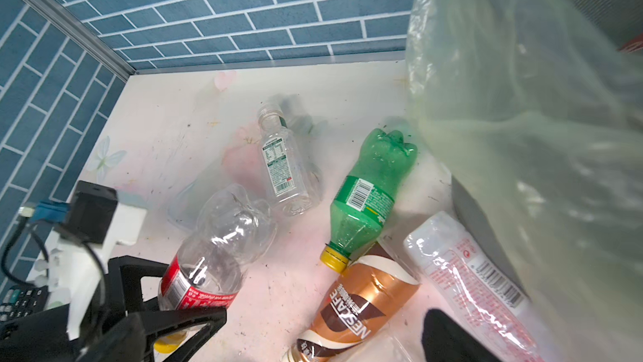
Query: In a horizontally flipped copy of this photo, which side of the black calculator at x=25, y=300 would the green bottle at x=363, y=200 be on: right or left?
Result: left
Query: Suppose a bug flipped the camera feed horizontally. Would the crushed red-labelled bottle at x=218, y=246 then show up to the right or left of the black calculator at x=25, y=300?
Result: left
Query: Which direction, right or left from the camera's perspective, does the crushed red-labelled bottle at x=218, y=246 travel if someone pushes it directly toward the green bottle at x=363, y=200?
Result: right
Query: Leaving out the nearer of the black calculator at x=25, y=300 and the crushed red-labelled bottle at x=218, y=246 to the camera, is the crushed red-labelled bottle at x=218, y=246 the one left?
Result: no
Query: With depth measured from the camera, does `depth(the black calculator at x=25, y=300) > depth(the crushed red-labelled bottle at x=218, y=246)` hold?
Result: yes
